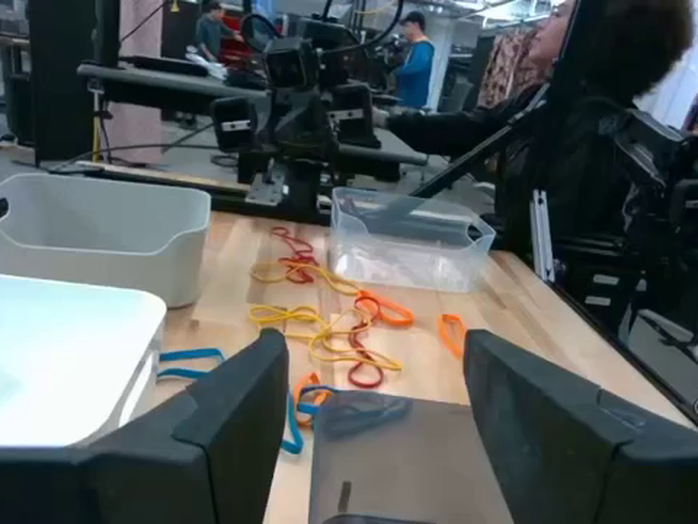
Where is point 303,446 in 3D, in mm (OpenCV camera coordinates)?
(-30, 121, 307)

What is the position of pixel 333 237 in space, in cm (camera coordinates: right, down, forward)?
(-2.0, -3.0, 59.7)

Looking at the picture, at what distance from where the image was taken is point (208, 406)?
68 millimetres

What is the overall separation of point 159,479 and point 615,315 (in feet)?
3.080

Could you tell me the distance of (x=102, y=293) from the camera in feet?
0.955

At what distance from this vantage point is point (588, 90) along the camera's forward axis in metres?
0.731

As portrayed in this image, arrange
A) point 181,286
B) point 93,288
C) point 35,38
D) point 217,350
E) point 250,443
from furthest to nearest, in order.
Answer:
point 35,38
point 181,286
point 217,350
point 93,288
point 250,443

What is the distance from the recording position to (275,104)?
540 mm

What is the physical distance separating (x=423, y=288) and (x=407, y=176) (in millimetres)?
639

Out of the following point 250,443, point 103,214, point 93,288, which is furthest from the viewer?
point 103,214

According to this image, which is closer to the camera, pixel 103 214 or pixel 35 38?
pixel 103 214

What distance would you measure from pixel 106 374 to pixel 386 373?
21.8cm

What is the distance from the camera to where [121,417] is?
0.737ft

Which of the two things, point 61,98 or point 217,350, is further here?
point 61,98

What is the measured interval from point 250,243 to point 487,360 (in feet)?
1.814

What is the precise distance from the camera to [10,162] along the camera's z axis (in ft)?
11.279

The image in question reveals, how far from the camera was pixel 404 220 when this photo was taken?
0.738 metres

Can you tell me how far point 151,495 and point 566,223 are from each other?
84.1 cm

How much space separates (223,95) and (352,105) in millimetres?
610

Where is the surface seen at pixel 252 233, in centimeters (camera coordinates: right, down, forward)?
(-13.6, -4.0, 65.6)

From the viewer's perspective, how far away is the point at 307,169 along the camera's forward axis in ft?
2.374

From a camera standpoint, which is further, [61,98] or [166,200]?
[61,98]

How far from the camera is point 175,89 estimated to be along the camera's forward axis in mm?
1017
